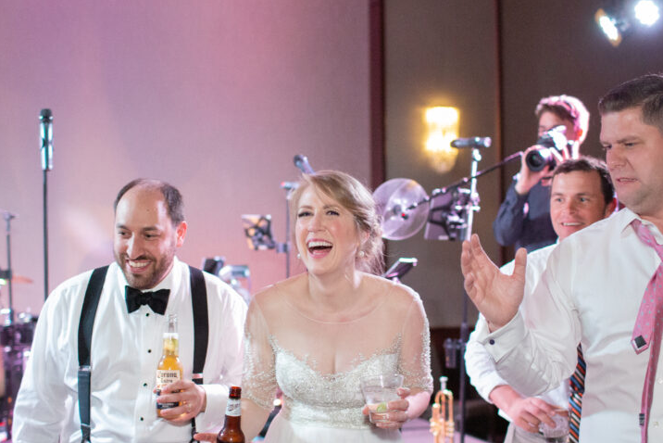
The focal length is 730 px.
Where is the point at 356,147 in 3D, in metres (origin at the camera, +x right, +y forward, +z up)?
(0.27, 7.97, 0.80)

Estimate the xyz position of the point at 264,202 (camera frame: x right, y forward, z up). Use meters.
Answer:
(-0.72, 7.82, 0.20)

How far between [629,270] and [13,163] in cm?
637

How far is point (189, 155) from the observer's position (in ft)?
25.0

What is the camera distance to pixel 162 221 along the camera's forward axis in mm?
2673

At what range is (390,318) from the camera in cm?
238

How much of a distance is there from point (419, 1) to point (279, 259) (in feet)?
10.1

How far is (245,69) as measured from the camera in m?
7.82

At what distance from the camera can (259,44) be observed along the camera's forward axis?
787cm

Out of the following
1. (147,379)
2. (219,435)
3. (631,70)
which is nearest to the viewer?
(219,435)

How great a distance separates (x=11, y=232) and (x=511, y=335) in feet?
20.4

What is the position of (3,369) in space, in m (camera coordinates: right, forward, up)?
(-3.15, 6.90, -1.41)

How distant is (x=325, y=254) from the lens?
2304 millimetres

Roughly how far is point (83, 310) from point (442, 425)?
281 centimetres

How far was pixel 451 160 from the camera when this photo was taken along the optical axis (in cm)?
750

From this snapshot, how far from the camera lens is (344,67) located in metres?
8.03

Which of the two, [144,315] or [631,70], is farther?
[631,70]

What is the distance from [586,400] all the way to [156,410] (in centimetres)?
139

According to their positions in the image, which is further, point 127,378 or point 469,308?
point 469,308

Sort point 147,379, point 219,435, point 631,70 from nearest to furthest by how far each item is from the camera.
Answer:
point 219,435 → point 147,379 → point 631,70

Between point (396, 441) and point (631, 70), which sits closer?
point (396, 441)

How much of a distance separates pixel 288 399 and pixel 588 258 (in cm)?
105

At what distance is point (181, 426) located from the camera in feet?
8.50
